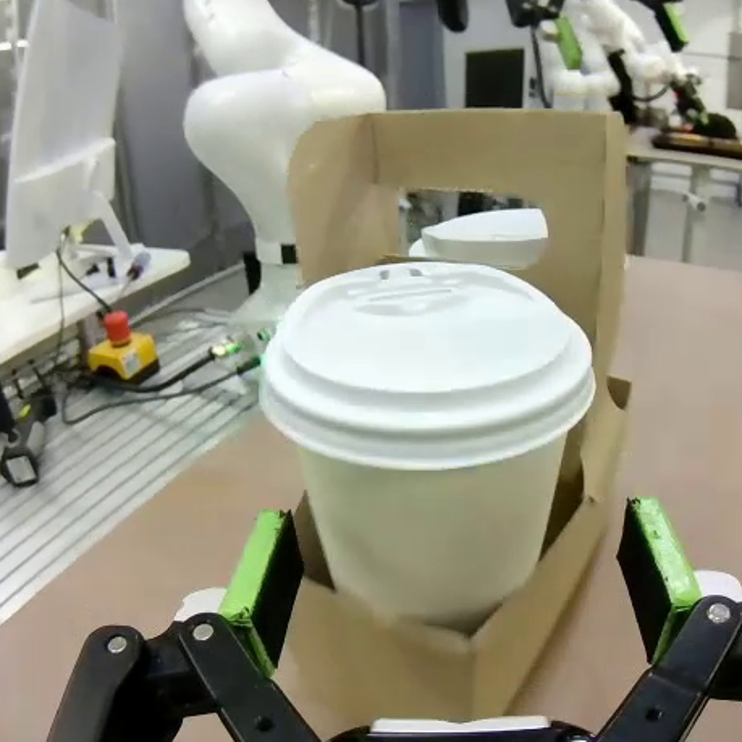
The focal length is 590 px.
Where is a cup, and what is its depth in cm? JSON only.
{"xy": [427, 385], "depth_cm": 12.9}
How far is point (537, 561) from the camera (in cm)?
18.7
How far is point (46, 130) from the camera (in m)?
0.65
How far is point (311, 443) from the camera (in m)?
0.14
